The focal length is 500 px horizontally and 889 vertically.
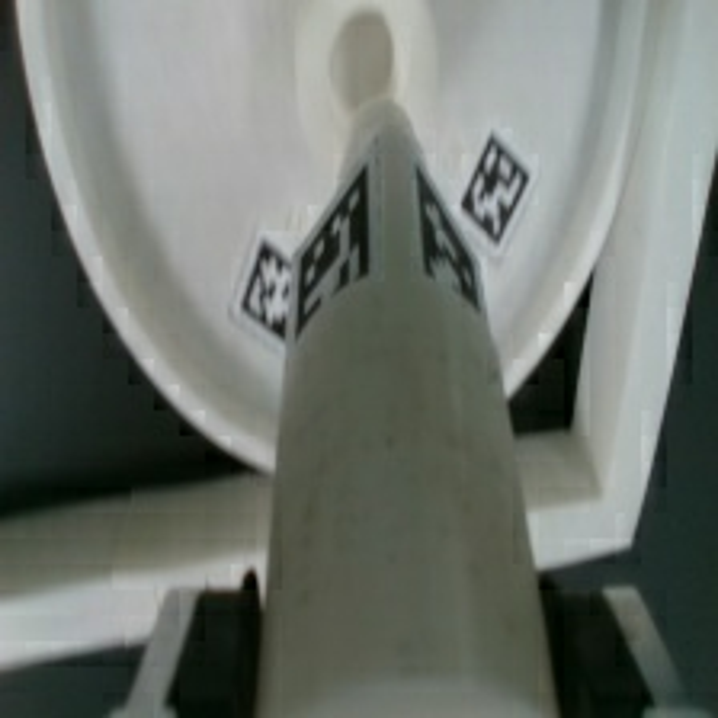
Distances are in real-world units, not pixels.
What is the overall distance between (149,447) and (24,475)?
5.0 cm

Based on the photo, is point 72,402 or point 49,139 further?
point 72,402

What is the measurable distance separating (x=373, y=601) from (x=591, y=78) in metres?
0.17

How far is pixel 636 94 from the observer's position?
0.18m

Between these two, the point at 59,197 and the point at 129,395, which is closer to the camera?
the point at 59,197

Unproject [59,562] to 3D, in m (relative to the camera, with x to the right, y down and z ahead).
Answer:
(-0.121, 0.047, 0.202)

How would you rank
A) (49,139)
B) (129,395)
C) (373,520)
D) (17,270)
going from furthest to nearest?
(129,395)
(17,270)
(49,139)
(373,520)

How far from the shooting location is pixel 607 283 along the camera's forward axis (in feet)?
0.68

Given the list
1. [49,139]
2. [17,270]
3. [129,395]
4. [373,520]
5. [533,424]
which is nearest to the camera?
[373,520]

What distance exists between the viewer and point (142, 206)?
7.08 inches

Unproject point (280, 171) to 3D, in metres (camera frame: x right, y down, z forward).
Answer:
(-0.030, -0.037, 0.183)

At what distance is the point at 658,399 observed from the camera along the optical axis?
0.675 feet

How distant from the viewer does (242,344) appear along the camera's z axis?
201 millimetres

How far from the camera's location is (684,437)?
0.835 ft

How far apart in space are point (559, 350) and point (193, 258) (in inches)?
6.14

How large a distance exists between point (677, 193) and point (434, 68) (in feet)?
0.30

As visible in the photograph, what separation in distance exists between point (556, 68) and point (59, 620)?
8.72 inches

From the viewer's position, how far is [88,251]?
169 millimetres

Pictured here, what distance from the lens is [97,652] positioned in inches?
9.35

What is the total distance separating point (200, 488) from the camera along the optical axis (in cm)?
22.0

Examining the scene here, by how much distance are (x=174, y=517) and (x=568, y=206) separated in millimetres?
177

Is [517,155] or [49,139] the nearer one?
[49,139]

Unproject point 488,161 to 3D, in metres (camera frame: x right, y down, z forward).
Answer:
(0.048, -0.041, 0.195)
